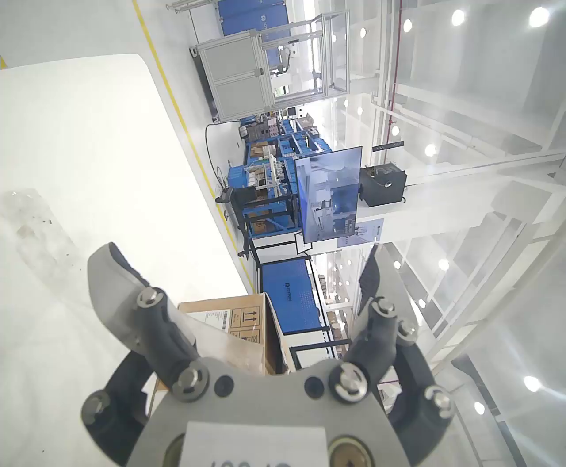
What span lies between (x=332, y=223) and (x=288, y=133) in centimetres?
363.1

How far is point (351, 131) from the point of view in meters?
5.476

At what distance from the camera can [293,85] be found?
4.182 metres

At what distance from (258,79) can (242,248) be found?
2494 mm

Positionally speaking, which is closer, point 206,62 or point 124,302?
point 124,302

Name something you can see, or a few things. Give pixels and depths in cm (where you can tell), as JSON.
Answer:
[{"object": "box", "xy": [239, 318], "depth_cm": 30.9}, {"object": "clear strip", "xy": [36, 220]}]

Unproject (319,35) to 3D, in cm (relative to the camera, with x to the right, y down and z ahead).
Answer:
(77.2, -314.4, 311.6)

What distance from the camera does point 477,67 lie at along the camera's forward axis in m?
2.993

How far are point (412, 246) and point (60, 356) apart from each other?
18.832 feet

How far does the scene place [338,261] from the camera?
5269 mm

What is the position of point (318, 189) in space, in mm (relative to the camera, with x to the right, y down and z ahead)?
(622, -623, 2728)

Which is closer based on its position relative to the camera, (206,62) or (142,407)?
(142,407)

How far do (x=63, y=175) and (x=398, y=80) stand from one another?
613.2 cm

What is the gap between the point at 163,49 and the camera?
1.852 meters

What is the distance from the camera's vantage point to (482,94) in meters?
3.092

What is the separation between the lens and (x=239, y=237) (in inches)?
135.45

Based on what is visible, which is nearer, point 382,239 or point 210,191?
point 210,191

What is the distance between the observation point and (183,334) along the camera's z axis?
0.250 ft
